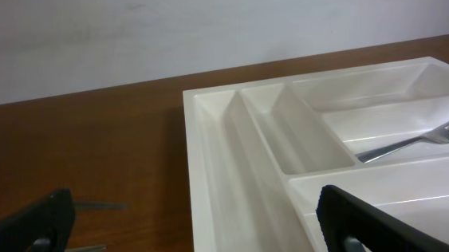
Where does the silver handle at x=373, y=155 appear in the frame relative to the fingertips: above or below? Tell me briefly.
The silver handle at x=373, y=155 appears above the fingertips in the frame.
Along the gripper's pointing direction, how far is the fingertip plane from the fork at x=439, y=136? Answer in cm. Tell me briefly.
That'd be 22.0 centimeters.
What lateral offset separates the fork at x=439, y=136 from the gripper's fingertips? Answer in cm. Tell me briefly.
Approximately 32.1 centimeters right.
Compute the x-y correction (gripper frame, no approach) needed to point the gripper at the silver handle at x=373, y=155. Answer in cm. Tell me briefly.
It's 22.4 centimeters right and 12.4 centimeters down.
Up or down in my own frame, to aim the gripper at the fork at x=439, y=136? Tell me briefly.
You'd move down.
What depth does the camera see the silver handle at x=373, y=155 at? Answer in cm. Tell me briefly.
Roughly 32.7 centimeters.
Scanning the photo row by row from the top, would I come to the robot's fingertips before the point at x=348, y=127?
No.
